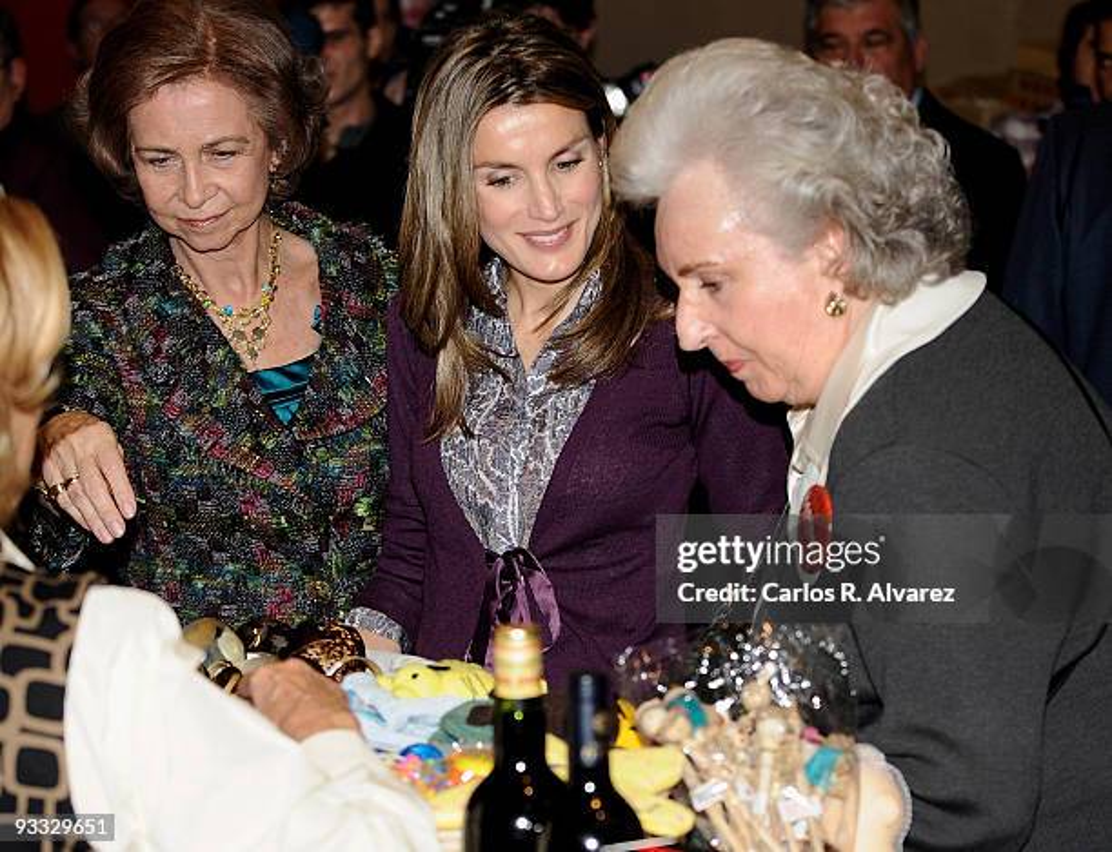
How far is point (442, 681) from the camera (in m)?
1.940
